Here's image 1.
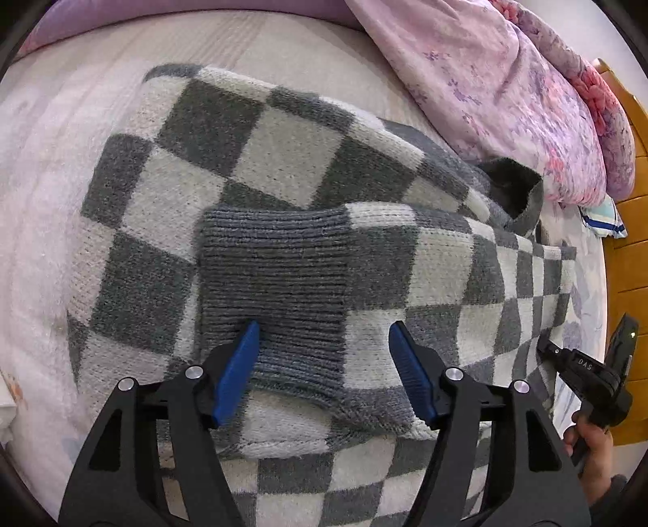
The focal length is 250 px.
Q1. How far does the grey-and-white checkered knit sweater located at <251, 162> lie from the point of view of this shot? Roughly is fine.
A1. approx. 115 mm

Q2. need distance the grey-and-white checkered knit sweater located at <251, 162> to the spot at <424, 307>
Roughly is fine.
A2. approx. 123 mm

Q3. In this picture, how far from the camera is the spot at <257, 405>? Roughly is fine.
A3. approx. 112 mm

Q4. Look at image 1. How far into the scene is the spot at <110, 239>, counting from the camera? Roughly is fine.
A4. approx. 88 mm

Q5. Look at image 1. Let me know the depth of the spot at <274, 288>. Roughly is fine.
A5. approx. 115 mm

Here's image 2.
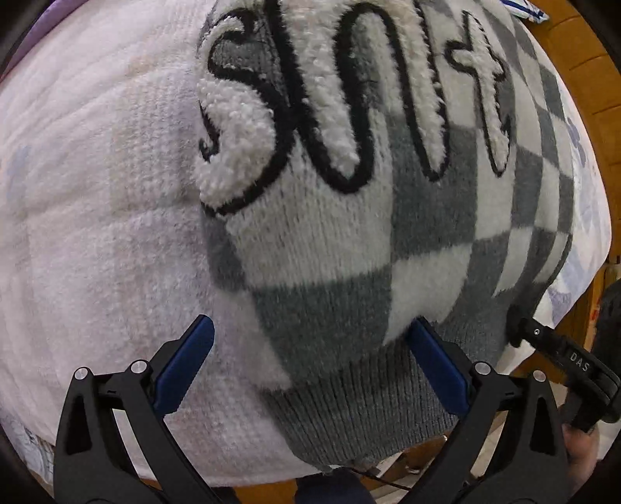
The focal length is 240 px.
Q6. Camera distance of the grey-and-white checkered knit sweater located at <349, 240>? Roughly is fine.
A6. approx. 85 mm

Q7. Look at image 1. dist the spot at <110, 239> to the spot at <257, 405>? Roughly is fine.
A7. approx. 114 mm

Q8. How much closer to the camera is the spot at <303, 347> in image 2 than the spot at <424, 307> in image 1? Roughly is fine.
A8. 33 mm

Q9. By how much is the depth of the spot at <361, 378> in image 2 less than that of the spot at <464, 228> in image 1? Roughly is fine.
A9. 21 mm

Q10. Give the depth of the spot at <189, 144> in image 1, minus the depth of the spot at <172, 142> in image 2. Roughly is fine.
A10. -28 mm

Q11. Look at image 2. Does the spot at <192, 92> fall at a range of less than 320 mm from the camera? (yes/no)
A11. yes

